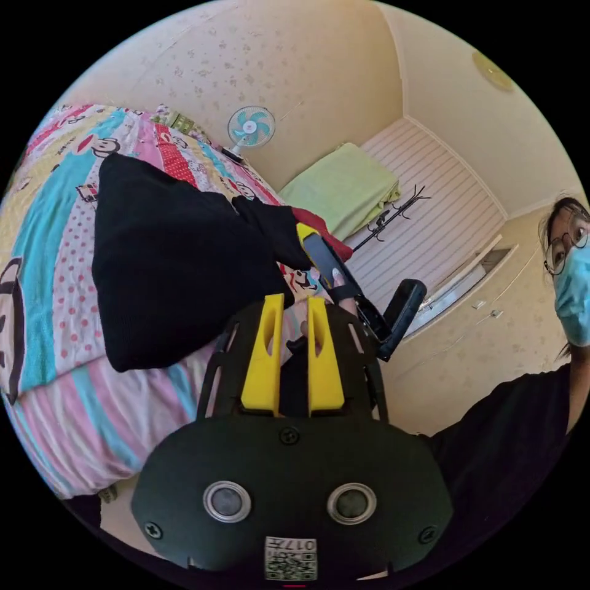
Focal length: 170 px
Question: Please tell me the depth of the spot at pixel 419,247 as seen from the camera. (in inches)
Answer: Its depth is about 85.8 inches.

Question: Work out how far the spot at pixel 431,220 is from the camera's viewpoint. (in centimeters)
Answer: Depth: 200.0 centimeters.

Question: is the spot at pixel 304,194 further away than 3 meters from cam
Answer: No

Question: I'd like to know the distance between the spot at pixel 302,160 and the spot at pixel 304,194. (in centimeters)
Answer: Around 49.9 centimeters.

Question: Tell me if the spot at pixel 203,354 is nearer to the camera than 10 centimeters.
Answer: No

